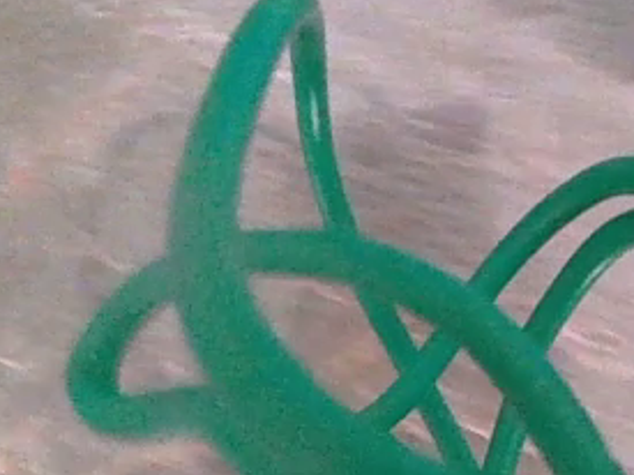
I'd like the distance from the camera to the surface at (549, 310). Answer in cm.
12.7 centimetres
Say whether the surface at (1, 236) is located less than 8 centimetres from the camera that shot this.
no
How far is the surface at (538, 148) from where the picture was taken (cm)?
12.9 centimetres
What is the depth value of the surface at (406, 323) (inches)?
5.2 inches
